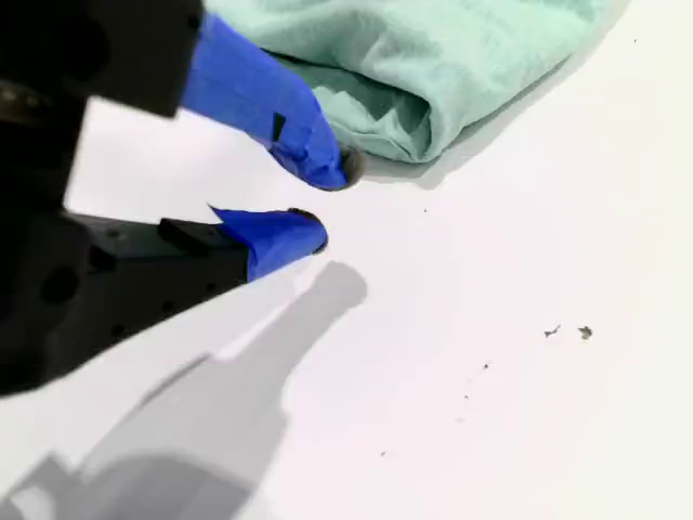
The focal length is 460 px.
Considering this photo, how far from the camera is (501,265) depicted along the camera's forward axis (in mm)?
133

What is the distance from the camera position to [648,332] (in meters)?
0.12

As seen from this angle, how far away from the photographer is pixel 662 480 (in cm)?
9.9

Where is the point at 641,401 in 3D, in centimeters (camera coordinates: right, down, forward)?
(6.1, 3.8, 10.8)

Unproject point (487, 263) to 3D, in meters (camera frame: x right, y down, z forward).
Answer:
(0.034, 0.004, 0.135)

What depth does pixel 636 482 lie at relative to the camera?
0.10m

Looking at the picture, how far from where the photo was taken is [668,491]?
0.322 ft

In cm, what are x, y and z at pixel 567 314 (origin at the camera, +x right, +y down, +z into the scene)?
(5.1, 1.8, 12.2)

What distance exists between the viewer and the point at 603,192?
0.14 metres

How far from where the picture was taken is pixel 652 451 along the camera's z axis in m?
0.10

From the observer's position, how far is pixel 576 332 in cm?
11.9

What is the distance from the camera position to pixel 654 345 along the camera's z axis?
0.11m
